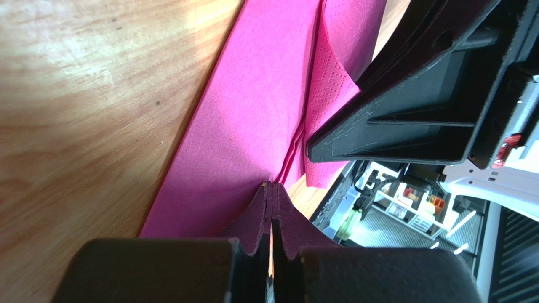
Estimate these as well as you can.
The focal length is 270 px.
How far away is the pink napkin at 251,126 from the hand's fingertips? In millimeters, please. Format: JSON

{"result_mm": 55}

